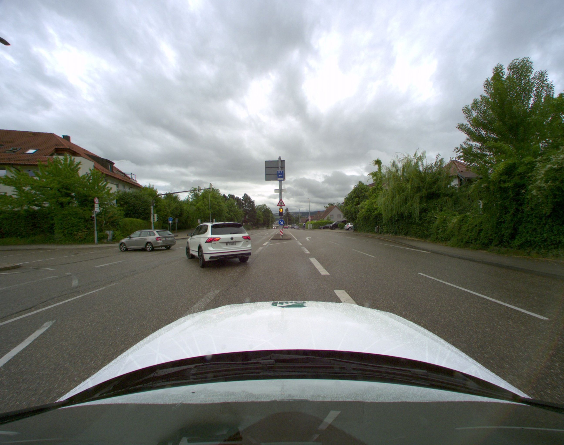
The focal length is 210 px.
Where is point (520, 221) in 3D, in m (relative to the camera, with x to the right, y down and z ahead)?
(9.52, 0.00, 8.58)

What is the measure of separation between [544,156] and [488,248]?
4.19m

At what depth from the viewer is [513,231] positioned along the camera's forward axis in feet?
29.3

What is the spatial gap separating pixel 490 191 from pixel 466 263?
13.3 feet

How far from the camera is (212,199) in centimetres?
4654

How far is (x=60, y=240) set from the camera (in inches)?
759

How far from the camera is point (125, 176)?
4133 centimetres

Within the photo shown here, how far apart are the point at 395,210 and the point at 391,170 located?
3.97 metres

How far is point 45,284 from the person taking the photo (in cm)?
612

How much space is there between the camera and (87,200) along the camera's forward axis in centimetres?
2130

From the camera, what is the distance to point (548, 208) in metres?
7.65

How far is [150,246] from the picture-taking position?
14173mm

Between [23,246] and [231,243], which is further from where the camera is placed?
[23,246]

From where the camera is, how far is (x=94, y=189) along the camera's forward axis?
21684 millimetres

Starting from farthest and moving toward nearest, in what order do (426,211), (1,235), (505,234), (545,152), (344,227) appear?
(344,227), (1,235), (426,211), (505,234), (545,152)

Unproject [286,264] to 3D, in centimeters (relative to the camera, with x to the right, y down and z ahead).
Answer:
(0, 155, 766)

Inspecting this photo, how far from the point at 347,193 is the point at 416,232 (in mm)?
17102

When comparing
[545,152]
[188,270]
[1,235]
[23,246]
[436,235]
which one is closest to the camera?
[188,270]

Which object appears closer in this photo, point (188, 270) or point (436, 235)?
point (188, 270)

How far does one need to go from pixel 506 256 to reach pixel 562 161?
374 cm

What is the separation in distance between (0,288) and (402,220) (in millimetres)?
24428

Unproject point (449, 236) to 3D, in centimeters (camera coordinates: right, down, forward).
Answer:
(1032, 97, 1329)

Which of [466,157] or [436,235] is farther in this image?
[436,235]
